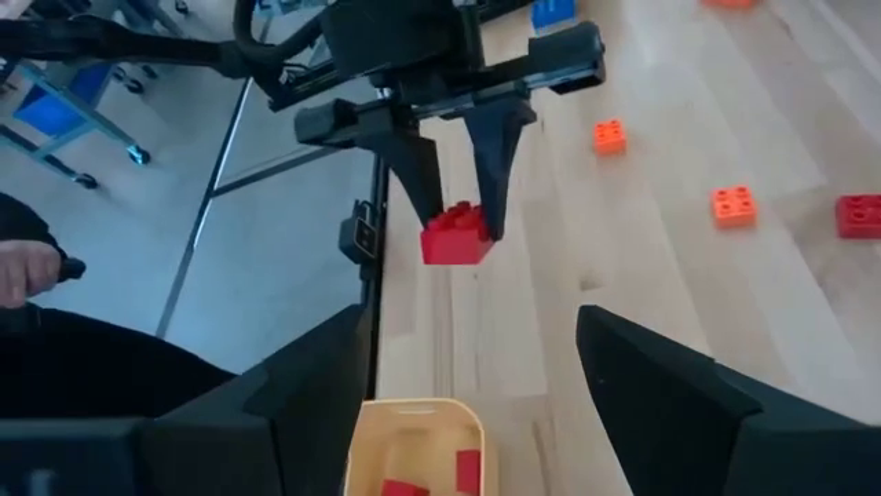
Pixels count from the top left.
the orange block located at <735, 211> offset from the jaw tips along pointing direction (m) = 0.303
jaw tips to the red block located at <858, 208> forward along the gripper's axis (m) = 0.263
the orange block located at <735, 211> offset from gripper (L/R) (m) = 0.265 to the right
the red block located at <858, 208> lateral side vs the fingertips = right
